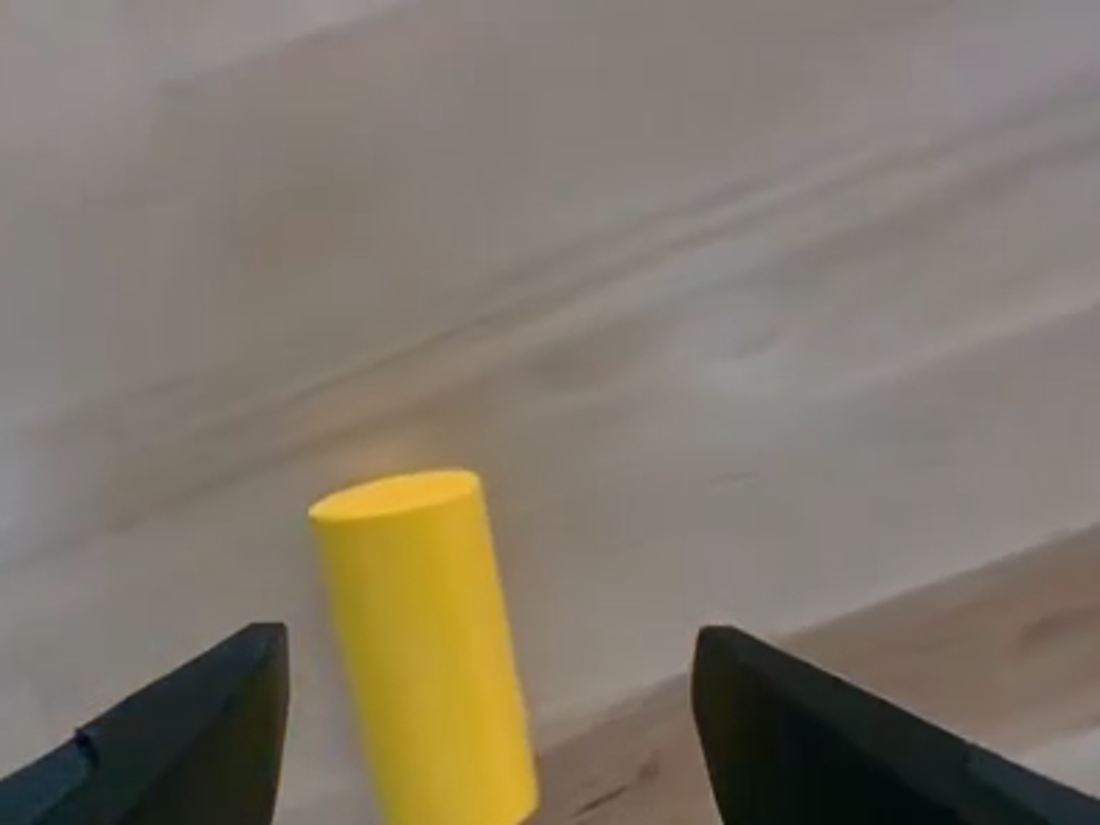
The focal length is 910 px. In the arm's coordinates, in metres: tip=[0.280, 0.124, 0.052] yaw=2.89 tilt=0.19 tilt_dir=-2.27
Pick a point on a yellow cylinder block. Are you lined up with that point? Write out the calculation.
Yellow cylinder block: pixel (425, 660)
Spot straight below the gripper: (467, 589)
Gap right in the picture ~ -0.007 m
Gap up in the picture ~ -0.012 m
Picture right, in the arm's axes = (cos(yaw), sin(yaw)) = (cos(2.89), sin(2.89)) = (-0.969, 0.249)
Picture up, in the arm's axes = (-sin(yaw), cos(yaw)) = (-0.249, -0.969)
Move = gap right * picture right + gap up * picture up = -0.007 * (-0.969, 0.249) + (-0.012) * (-0.249, -0.969) = (0.010, 0.010) m
Goal = tip + move = (0.280, 0.124) + (0.010, 0.010) = (0.290, 0.134) m
Distance to move = sqrt(0.010**2 + 0.010**2) = 0.014 m
Lined up (within 0.02 m)? 0.014 < 0.02, so yes
